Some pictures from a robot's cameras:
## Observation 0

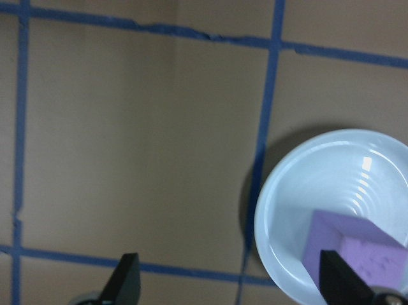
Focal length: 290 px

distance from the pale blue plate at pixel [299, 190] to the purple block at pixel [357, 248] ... 8.2 centimeters
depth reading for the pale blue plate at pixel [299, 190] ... 33.2 centimeters
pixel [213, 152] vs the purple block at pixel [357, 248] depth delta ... 5.1 centimeters
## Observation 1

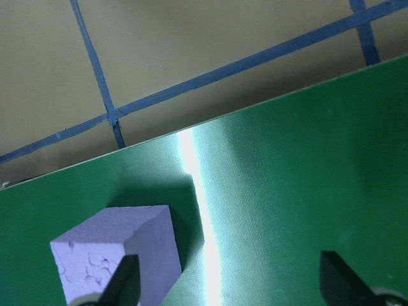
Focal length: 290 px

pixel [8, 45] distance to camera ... 33.8 centimeters
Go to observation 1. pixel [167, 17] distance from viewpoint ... 27.4 centimeters
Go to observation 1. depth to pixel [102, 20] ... 29.5 centimeters
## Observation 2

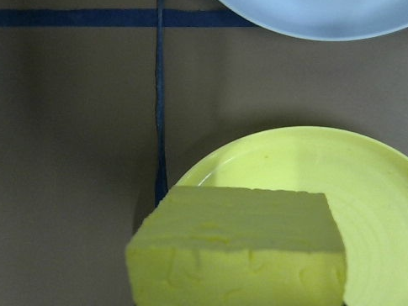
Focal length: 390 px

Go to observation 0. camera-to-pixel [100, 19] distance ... 30.9 centimeters
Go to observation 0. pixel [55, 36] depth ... 30.8 centimeters
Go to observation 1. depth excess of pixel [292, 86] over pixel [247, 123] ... 5.5 centimeters
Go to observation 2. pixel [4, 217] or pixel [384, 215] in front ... Pixel [384, 215]
